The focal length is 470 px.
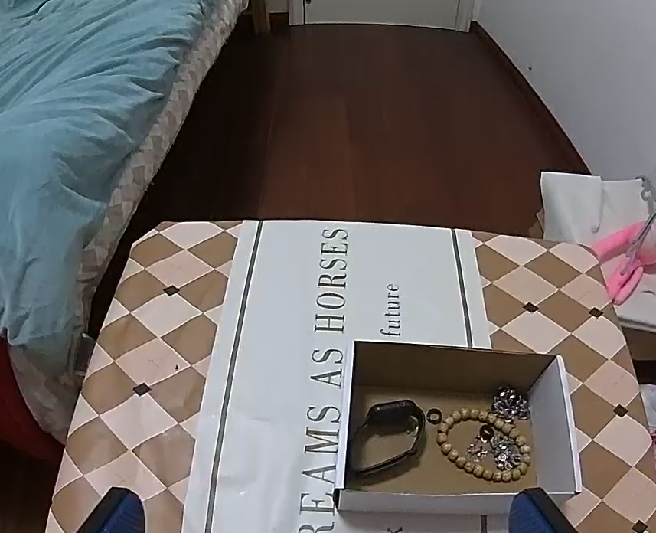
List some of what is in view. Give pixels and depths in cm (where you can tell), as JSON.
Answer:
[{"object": "black watch", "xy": [387, 436], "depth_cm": 37.6}, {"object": "small dark ring", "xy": [433, 413]}, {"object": "wooden bead bracelet", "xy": [455, 450]}, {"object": "open cardboard box", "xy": [556, 427], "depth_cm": 33.1}, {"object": "table", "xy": [244, 527], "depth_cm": 32.4}]

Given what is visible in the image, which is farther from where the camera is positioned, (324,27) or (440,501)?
(324,27)

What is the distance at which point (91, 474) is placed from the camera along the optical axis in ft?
1.138

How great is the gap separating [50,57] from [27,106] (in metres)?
0.304

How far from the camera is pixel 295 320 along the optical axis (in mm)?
459

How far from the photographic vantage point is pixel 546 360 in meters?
0.357

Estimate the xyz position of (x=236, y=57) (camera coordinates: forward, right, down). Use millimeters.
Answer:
(1958, -399, -961)

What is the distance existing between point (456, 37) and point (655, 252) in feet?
5.945

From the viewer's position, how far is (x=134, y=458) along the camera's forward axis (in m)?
0.360

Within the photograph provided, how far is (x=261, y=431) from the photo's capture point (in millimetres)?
381

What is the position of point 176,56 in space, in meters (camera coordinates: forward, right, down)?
(0.803, -0.280, -0.412)

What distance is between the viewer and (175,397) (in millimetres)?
401

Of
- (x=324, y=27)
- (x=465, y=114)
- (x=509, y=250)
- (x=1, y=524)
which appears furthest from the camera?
(x=324, y=27)

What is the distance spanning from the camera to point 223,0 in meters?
1.211

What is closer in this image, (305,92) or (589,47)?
(589,47)

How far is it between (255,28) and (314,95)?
0.824 meters

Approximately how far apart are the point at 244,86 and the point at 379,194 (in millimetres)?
834

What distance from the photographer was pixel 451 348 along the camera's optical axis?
35.8 centimetres
